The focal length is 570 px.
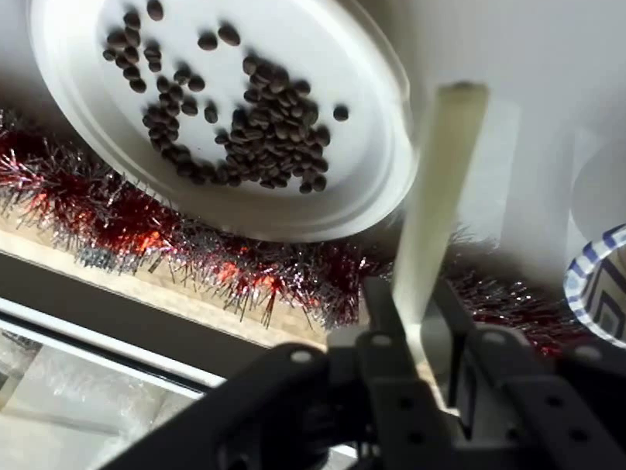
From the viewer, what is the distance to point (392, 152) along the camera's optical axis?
11.69 inches

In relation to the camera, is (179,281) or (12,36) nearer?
(12,36)

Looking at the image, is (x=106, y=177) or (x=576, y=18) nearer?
(x=576, y=18)

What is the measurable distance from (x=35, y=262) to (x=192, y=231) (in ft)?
0.97

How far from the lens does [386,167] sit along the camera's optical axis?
31.1cm

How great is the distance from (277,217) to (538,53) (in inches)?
7.71

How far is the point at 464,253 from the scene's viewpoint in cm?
37.9

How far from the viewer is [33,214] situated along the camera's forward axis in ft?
1.35

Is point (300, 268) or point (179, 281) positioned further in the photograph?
point (179, 281)

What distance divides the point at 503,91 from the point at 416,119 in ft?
0.15

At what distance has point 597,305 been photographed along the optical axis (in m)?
0.32

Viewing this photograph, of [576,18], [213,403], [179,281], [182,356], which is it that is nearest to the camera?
[213,403]

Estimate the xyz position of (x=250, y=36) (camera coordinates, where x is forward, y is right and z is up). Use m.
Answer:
(0.285, -0.031, 0.098)

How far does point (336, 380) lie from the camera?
12.1cm

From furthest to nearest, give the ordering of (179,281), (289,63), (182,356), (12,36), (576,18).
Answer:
1. (182,356)
2. (179,281)
3. (12,36)
4. (289,63)
5. (576,18)

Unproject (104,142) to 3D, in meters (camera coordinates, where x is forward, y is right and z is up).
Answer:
(0.367, -0.134, 0.060)

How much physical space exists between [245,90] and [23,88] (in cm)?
16.6

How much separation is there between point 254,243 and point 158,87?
0.423 feet

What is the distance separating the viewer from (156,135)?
14.34 inches

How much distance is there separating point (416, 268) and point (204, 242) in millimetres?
276

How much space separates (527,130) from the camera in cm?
28.4

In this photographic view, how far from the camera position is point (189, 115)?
345 mm

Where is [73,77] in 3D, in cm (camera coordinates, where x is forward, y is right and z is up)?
(33.1, -13.9, 9.1)
